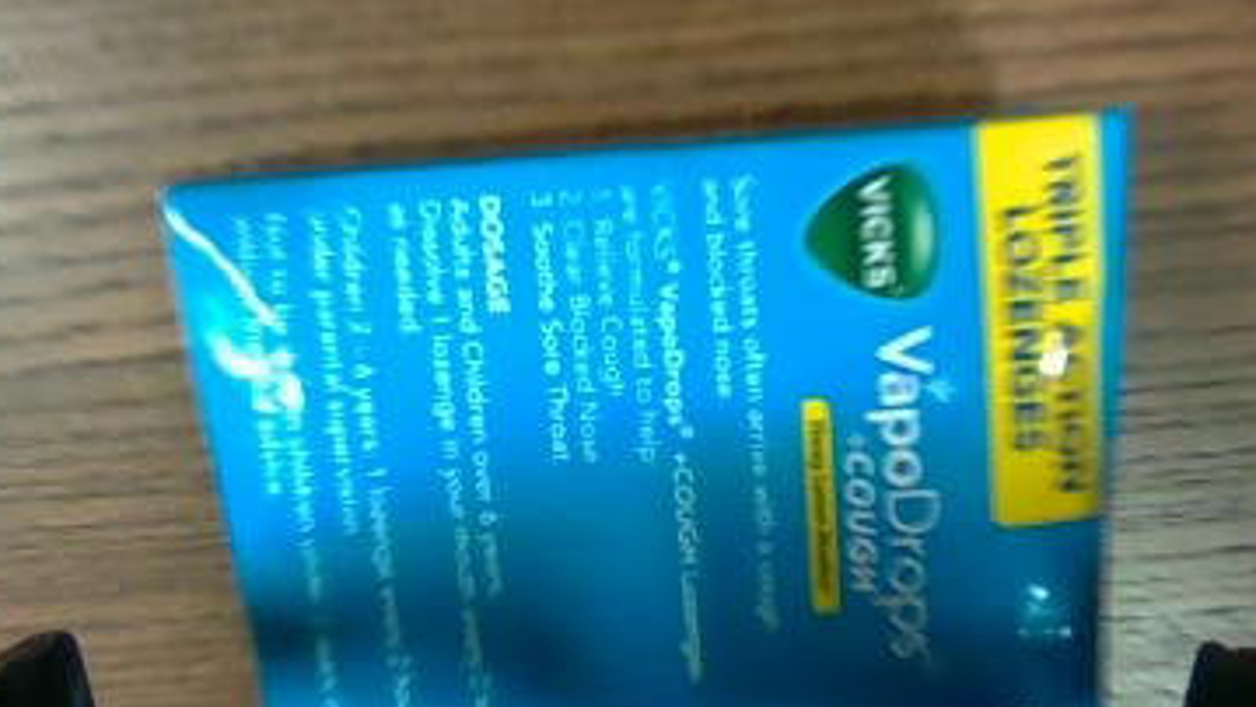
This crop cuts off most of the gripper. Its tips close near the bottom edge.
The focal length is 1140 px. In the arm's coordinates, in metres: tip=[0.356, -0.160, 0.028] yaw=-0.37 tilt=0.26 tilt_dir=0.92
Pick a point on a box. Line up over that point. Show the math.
Box: pixel (659, 404)
Where the gripper would land: (662, 665)
Offset right in the picture ≈ 0.000 m
Offset up in the picture ≈ 0.023 m
Picture right, in the arm's axes = (cos(yaw), sin(yaw)) = (cos(-0.37), sin(-0.37)) = (0.932, -0.362)
Picture up, in the arm's axes = (-sin(yaw), cos(yaw)) = (0.362, 0.932)
Move = offset right × picture right + offset up × picture up = 0.000 × (0.932, -0.362) + 0.023 × (0.362, 0.932) = (0.008, 0.021) m
Target = tip + move = (0.356, -0.160) + (0.008, 0.021) = (0.364, -0.139) m
Length of the move = √(0.008² + 0.021²) = 0.022 m
Lined up already (within 0.02 m)? 0.022 ≥ 0.02, so no
